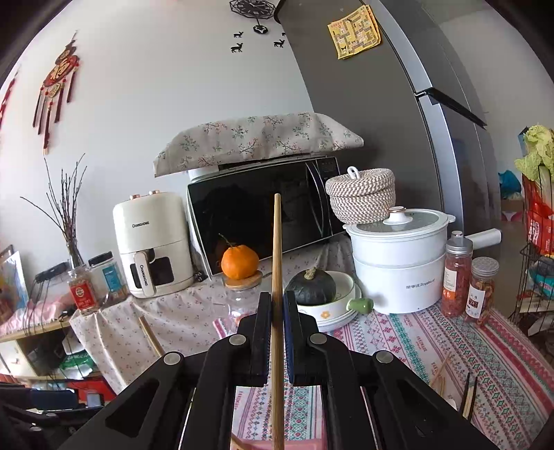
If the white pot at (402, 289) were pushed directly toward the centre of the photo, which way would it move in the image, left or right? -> Left
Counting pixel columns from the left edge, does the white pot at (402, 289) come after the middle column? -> Yes
